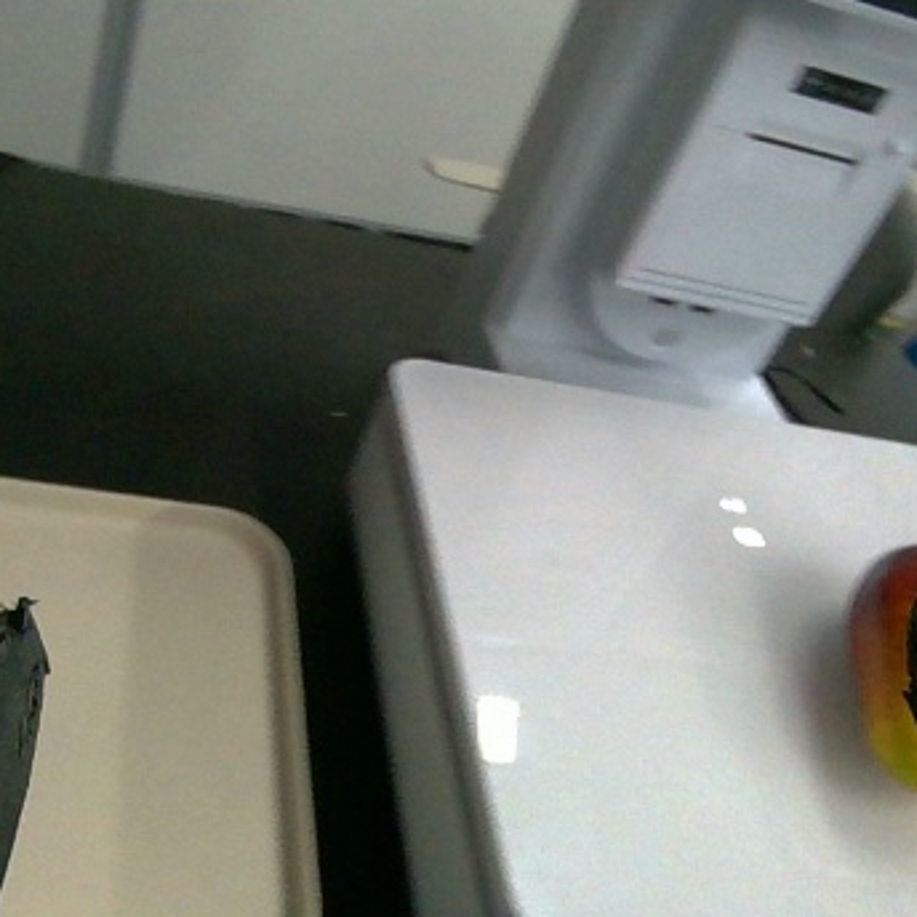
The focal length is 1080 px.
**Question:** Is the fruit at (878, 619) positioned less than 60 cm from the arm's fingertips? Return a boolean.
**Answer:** True

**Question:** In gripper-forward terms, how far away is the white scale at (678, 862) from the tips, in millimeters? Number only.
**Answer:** 134

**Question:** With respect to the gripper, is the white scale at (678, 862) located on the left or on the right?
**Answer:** right

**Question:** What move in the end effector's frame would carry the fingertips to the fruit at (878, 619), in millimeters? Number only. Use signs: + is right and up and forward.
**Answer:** (179, -209, 219)

